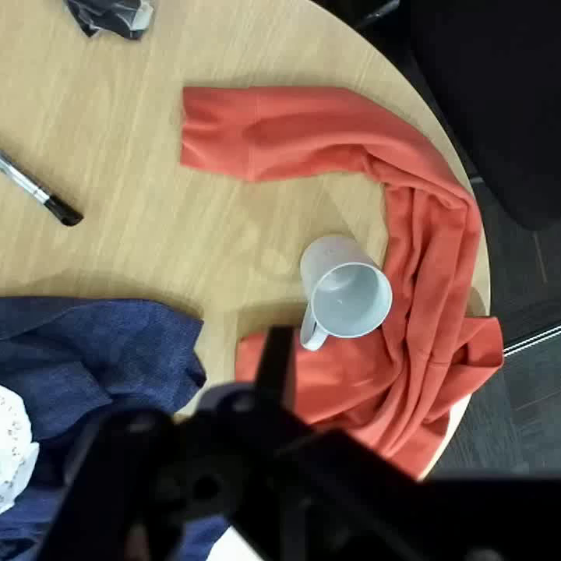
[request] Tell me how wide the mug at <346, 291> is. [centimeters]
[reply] 10.2 centimeters.
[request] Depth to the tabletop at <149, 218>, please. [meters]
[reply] 0.681 meters.
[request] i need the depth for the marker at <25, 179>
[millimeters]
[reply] 616 millimeters.
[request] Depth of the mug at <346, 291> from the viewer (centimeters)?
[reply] 69.6 centimeters.
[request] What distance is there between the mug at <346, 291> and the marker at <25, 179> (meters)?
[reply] 0.376 meters.
